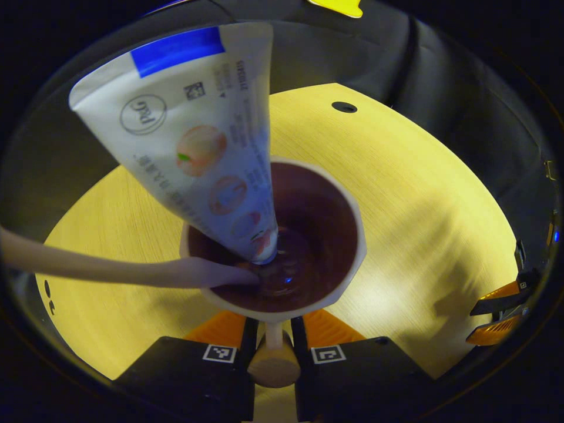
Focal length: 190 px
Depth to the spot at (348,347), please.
roughly 63 millimetres
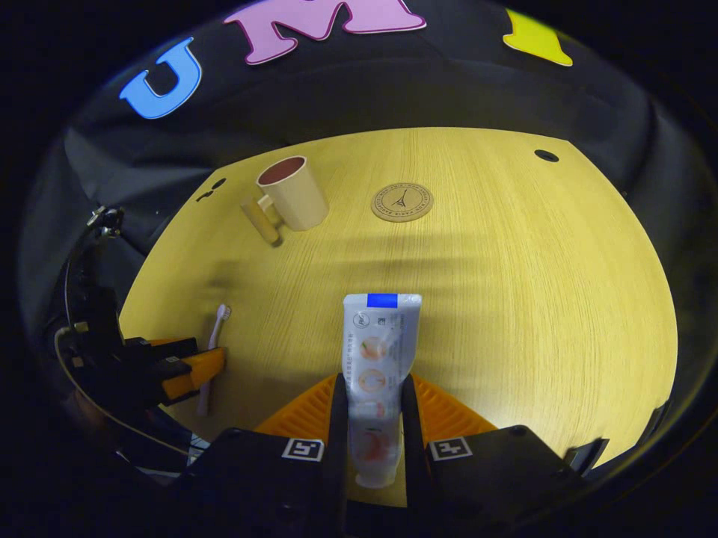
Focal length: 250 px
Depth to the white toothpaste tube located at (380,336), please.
roughly 123 millimetres
